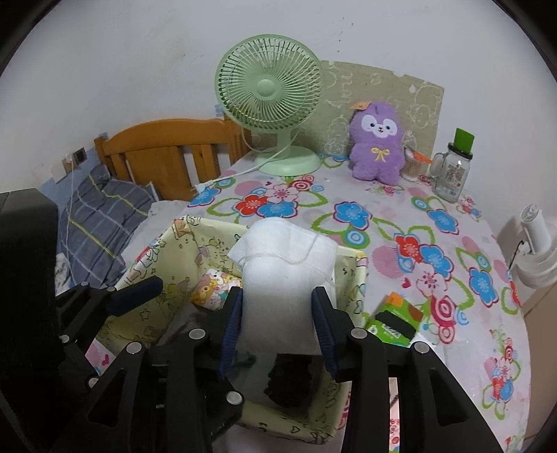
Which one is less deep in the scene, the desk at pixel (x=400, y=223) or the beige patterned board at pixel (x=383, y=91)? Return JSON.

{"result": "desk"}

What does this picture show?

A black gripper is above an open cream box on a table with a floral cover, with a fan, a plush toy, a bottle and a wooden seat behind it.

So how far away from us is pixel (x=255, y=384) in this picture? [cm] Return JSON.

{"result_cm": 17.4}

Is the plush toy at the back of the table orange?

No, it's purple.

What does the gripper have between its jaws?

A crumpled white item, like a plastic bag

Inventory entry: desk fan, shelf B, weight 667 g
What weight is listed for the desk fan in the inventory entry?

667 g

